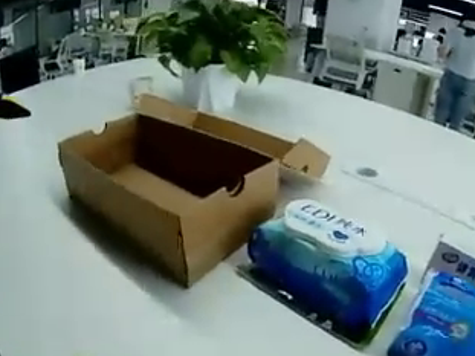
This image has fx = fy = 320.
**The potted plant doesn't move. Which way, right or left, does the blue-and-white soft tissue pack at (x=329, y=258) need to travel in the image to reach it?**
left

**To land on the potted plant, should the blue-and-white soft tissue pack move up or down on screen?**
up

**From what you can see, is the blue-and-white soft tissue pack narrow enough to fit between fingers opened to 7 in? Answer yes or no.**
yes

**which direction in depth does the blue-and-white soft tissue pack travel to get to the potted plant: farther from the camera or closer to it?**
farther

